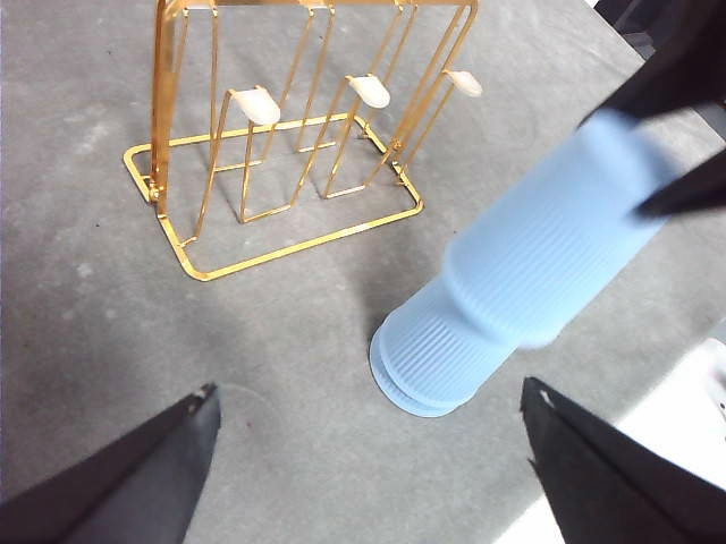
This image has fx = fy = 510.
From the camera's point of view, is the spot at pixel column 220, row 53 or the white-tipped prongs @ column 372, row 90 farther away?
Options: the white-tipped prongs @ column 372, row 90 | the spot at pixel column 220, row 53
the spot at pixel column 220, row 53
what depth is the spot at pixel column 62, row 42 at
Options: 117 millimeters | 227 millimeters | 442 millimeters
442 millimeters
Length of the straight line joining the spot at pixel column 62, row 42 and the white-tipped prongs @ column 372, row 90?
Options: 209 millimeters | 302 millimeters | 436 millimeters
302 millimeters
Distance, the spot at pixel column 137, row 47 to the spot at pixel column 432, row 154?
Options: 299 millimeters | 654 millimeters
299 millimeters
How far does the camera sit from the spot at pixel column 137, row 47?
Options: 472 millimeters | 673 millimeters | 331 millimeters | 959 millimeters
472 millimeters
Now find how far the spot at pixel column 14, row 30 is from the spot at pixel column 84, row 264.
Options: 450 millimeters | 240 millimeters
240 millimeters
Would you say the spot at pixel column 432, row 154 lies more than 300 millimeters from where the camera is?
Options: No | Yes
Yes
